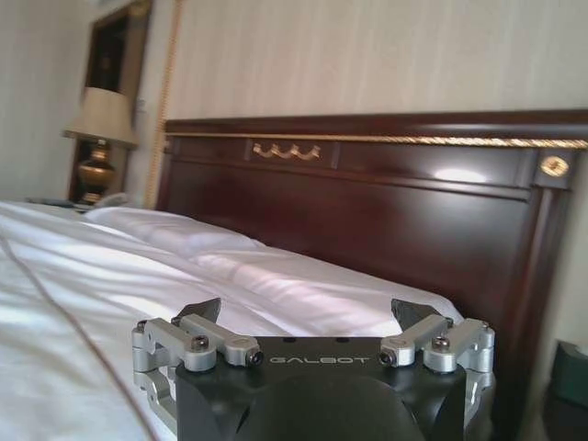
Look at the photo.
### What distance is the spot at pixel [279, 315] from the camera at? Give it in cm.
Estimated at 57.7 centimetres.

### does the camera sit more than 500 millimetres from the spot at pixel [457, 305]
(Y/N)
Y

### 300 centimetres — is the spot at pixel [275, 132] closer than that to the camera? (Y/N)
Y

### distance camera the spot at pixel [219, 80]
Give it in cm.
187.0 centimetres or so.

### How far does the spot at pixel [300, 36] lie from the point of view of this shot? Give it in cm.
151.4 centimetres, roughly.

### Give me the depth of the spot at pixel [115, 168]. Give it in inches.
Around 100.0 inches.

